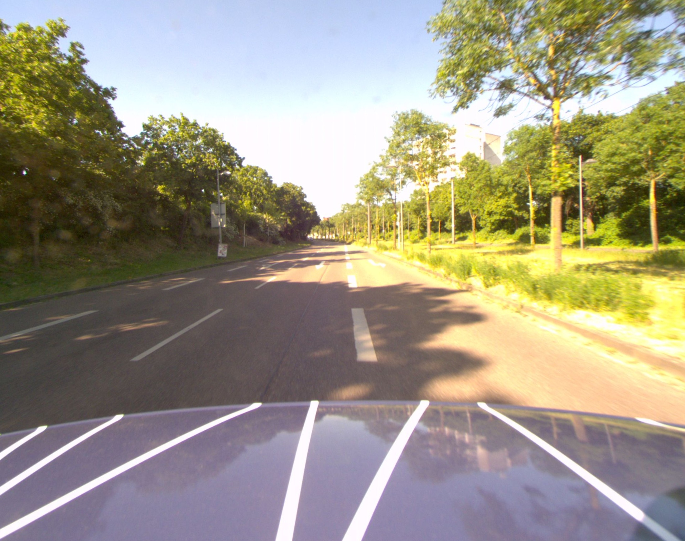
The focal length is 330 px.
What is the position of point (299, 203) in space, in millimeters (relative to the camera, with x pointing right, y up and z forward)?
(-7865, 11899, 56161)

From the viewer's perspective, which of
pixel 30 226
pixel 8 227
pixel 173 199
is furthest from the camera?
pixel 173 199

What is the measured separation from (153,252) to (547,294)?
20.4 m

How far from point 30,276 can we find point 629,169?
2728 cm

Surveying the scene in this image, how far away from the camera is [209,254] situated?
23398mm

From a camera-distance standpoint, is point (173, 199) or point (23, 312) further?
point (173, 199)

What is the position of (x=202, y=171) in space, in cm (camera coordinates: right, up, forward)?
(-935, 654, 2031)

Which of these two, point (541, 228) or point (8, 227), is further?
point (541, 228)

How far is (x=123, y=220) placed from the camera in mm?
19098

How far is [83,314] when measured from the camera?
753 centimetres

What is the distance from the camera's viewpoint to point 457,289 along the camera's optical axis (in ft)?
31.5

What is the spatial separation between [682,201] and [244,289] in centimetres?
4358

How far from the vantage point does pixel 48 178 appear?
1166 cm

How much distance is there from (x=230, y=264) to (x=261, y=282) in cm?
984

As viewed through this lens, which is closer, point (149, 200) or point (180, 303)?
point (180, 303)

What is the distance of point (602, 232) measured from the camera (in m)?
36.5

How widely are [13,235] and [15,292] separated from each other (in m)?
6.34

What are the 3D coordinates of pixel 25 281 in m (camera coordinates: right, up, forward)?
(-11.14, -0.40, 10.55)

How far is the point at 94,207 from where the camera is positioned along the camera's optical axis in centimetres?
1520

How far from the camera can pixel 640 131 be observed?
55.7 ft

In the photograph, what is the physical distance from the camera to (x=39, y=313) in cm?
778

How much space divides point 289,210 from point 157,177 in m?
32.6

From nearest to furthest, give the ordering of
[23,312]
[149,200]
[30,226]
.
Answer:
[23,312]
[30,226]
[149,200]
